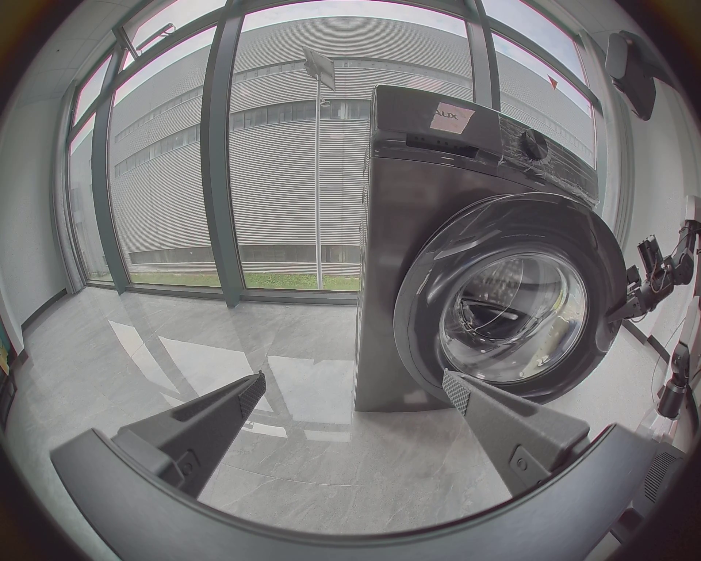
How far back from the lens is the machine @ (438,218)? approx. 289 millimeters
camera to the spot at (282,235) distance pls approx. 1075 millimeters
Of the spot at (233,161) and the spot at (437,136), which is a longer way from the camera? the spot at (233,161)
